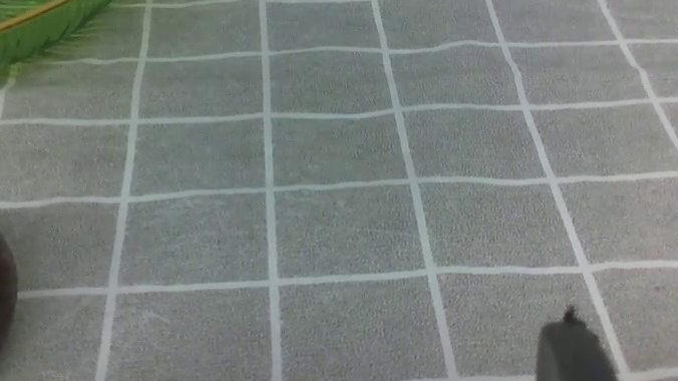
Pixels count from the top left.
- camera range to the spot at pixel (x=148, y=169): 32.1 centimeters.
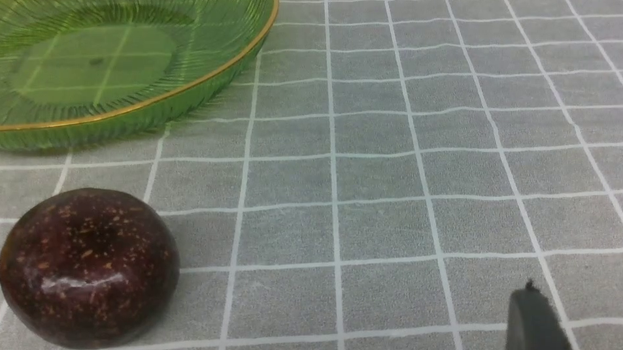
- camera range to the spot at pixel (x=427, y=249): 28.9 centimeters.
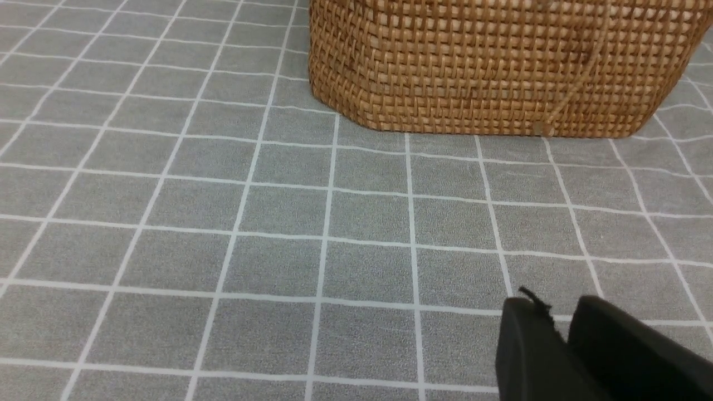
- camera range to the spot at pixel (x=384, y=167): 31.2 centimeters.
